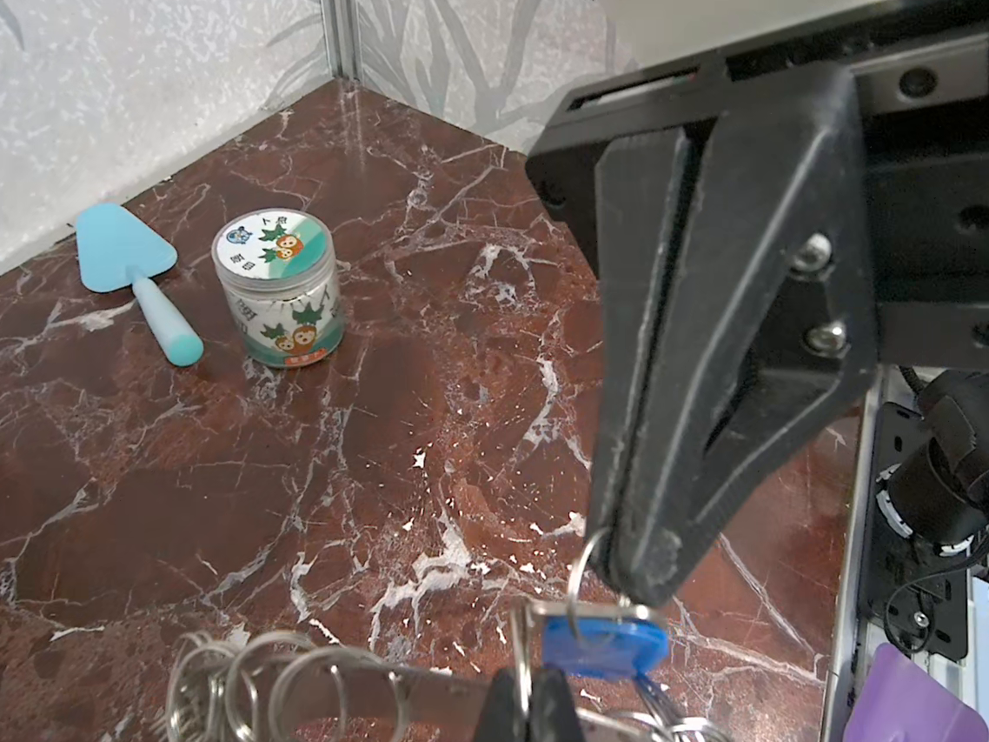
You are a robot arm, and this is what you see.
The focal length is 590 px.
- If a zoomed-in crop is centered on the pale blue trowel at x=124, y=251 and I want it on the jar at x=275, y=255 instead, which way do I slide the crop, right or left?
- right
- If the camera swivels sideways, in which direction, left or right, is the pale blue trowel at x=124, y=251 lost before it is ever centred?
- right
